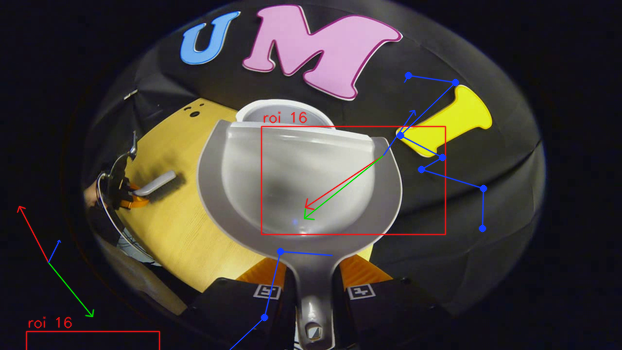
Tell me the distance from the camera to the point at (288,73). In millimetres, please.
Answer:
308
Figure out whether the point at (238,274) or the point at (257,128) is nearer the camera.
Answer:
point at (257,128)
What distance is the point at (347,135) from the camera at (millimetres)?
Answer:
184
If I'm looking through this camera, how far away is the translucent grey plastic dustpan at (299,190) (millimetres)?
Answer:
167
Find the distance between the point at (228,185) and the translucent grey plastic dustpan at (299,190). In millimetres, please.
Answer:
77
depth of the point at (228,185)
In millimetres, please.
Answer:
150
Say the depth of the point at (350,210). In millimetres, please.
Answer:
167
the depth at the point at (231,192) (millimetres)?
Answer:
149
